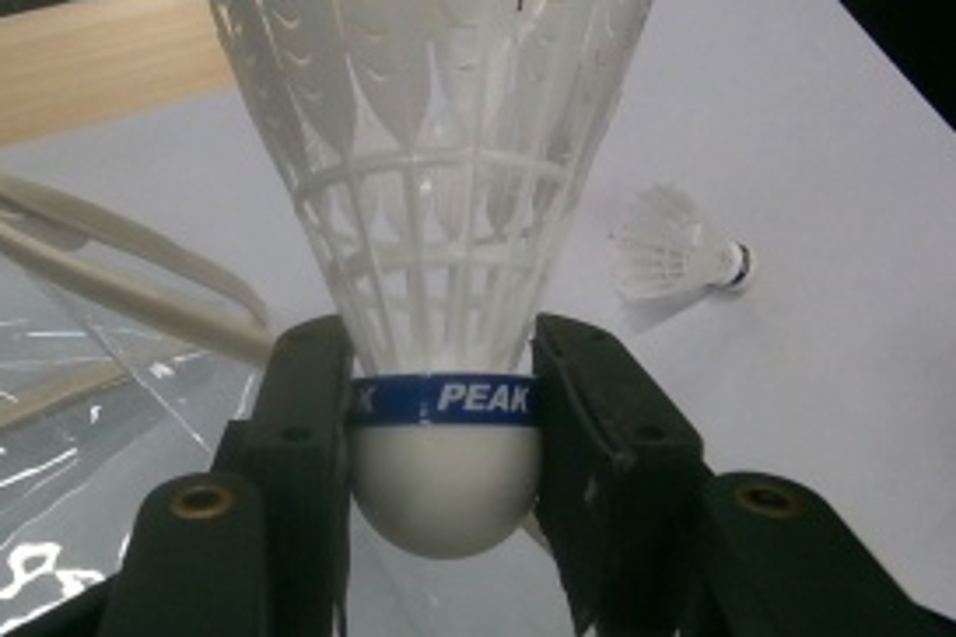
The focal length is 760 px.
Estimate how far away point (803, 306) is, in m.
0.443
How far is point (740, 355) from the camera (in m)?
0.419
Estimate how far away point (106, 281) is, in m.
0.158
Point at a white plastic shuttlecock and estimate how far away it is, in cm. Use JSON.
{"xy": [674, 253], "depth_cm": 43.0}
